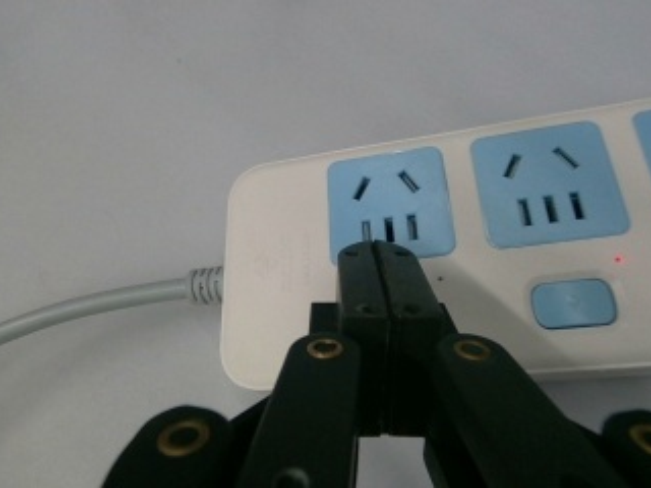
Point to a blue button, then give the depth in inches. column 574, row 303, 4.1 in
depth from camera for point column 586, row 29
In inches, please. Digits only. 6.3
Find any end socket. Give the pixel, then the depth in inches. column 389, row 200, 4.9 in
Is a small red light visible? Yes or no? yes
